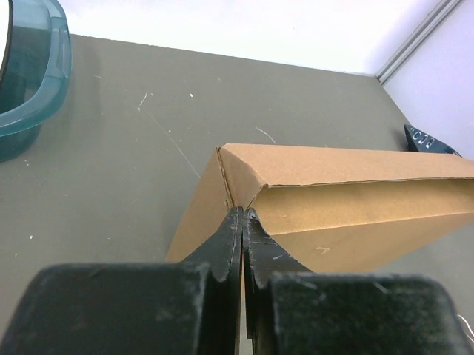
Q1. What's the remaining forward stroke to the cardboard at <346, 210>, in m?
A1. Roughly 0.025 m ahead of the tips.

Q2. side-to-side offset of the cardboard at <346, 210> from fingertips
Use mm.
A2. Just about 68 mm to the right.

